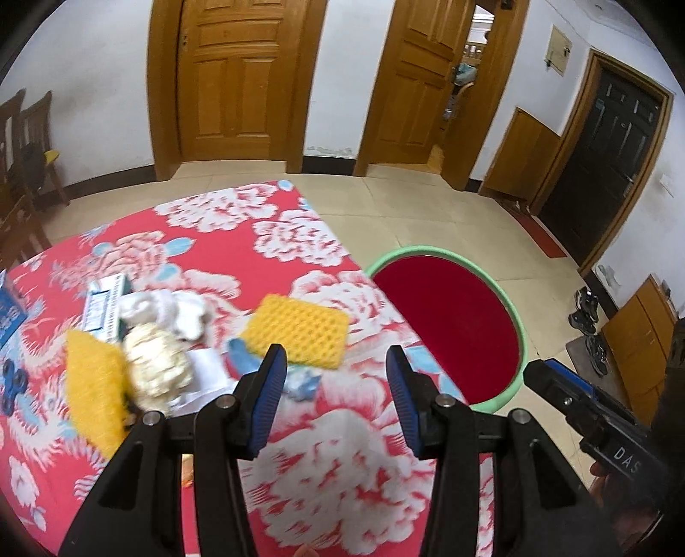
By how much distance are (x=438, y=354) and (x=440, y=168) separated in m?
2.241

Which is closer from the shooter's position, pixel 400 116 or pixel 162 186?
pixel 162 186

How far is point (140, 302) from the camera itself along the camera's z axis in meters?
0.159

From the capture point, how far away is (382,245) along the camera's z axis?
123.1 cm

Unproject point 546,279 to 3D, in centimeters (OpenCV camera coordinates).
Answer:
(138.4, -2.9, 136.3)

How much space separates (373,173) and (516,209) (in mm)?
1397

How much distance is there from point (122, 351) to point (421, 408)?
0.536ft

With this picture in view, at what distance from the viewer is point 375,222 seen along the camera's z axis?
135.7 centimetres

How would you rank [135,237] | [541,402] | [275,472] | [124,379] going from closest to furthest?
[124,379] < [275,472] < [135,237] < [541,402]

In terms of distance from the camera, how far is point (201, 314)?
0.194 m

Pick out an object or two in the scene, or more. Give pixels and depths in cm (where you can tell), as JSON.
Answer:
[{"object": "cream paper wad", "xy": [156, 364], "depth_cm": 12.4}, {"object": "dark spinner", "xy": [11, 386]}, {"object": "printed box", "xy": [105, 306]}, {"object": "floral tabletop", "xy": [343, 480], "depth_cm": 14.6}, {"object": "crumpled white tissue", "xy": [171, 311], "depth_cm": 18.3}, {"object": "red basin", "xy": [512, 388], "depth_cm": 22.7}]

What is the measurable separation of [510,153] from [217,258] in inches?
92.85

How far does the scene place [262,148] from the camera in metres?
1.592

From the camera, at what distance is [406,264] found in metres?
0.372

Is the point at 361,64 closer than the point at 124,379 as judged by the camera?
No

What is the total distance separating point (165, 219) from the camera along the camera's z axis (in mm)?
295

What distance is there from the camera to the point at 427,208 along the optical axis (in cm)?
157.9

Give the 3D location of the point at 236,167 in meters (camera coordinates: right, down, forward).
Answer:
(-0.688, -0.778, 1.549)
